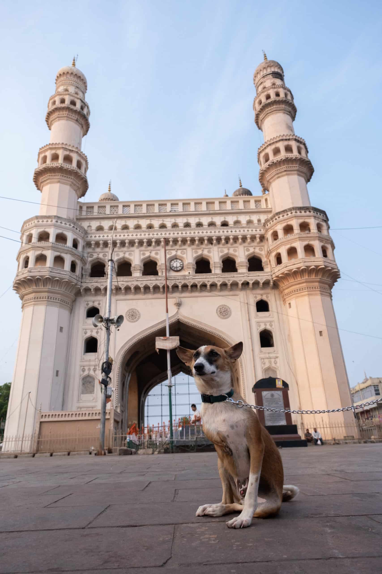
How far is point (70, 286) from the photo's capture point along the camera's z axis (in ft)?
71.9

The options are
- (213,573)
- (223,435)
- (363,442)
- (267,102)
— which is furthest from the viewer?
(267,102)

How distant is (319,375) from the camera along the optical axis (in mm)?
19781

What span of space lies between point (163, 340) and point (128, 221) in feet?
31.5

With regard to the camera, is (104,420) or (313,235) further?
(313,235)

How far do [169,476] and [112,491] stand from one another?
157 centimetres

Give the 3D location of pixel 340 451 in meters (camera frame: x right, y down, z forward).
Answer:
(3.98, 4.37, 10.62)

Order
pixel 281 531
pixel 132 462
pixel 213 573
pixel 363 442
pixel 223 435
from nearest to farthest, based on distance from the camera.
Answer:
pixel 213 573, pixel 281 531, pixel 223 435, pixel 132 462, pixel 363 442

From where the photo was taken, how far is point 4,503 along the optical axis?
11.4 feet

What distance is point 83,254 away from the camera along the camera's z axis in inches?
945

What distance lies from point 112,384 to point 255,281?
32.1 ft

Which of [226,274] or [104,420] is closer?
[104,420]

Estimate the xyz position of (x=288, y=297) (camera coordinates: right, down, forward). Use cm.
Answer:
(542, 57, 2227)

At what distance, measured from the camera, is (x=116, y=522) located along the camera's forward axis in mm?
2504

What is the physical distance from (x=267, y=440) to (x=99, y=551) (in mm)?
1273

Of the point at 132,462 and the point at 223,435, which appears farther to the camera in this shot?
the point at 132,462

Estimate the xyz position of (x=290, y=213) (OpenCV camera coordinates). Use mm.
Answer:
(5832, -4295, 23328)

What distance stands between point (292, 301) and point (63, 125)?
1908cm

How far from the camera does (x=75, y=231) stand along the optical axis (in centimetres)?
2342

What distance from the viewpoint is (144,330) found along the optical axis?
22.1m

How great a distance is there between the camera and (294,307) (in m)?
21.8

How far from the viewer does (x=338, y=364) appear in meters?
20.2

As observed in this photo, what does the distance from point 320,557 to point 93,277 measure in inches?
940
